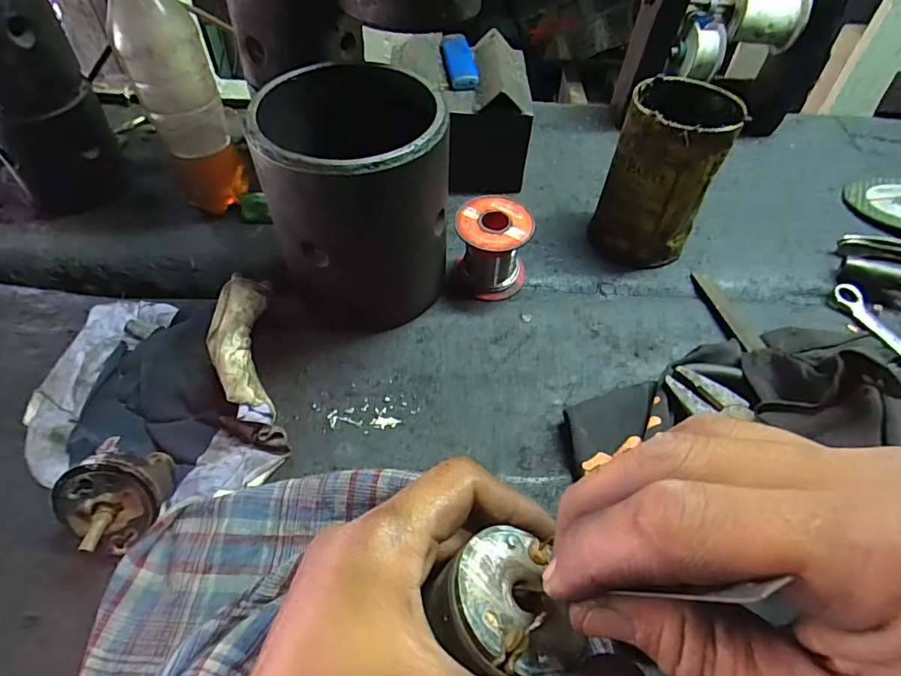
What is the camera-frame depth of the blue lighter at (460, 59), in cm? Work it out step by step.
Edges: (451, 34), (467, 90)
Real span parallel to the image plane: about 5.0 cm
Span in pixels = sqrt((467 - 451)^2 + (90 - 34)^2) = 58 px
Focal length: about 500 px
Distance from the camera = focal length * real span / span in pixels = 500 * 5.0 / 58 = 43.1 cm
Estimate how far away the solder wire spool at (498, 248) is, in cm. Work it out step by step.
Edges: (495, 195), (495, 301)
Real span parallel to the image plane: about 7.6 cm
Span in pixels = 301 - 195 = 106 px
Distance from the camera = focal length * real span / span in pixels = 500 * 7.6 / 106 = 35.8 cm
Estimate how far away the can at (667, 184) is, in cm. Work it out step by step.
Edges: (704, 81), (613, 261)
Real span parallel to the image plane: about 14.9 cm
Span in pixels = sqrt((704 - 613)^2 + (261 - 81)^2) = 202 px
Distance from the camera = focal length * real span / span in pixels = 500 * 14.9 / 202 = 36.9 cm
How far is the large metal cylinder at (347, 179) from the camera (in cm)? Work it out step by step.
Edges: (362, 62), (362, 328)
Real span parallel to the image plane: about 17.3 cm
Span in pixels = 328 - 62 = 266 px
Distance from the camera = focal length * real span / span in pixels = 500 * 17.3 / 266 = 32.5 cm
